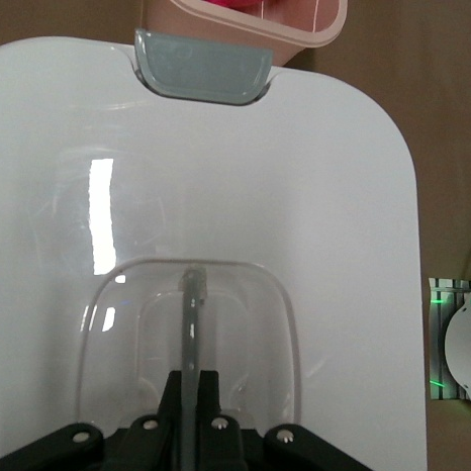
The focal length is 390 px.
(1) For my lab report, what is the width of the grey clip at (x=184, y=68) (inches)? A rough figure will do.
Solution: roughly 1 in
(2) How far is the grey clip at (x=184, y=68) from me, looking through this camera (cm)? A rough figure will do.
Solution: Looks like 18 cm.
